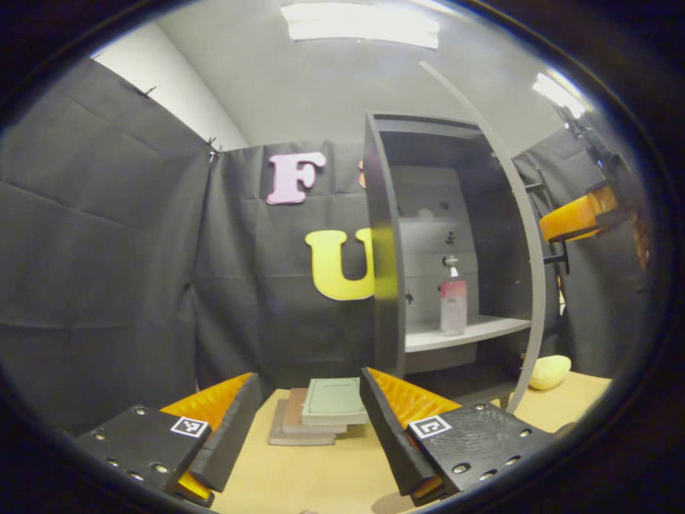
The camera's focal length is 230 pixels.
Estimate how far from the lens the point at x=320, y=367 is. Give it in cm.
88.0 centimetres

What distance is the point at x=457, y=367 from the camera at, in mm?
650 millimetres

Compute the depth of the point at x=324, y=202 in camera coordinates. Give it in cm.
103.4 centimetres

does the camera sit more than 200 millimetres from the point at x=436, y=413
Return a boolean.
False

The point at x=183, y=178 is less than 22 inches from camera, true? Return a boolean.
False

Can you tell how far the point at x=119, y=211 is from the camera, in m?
0.468 metres

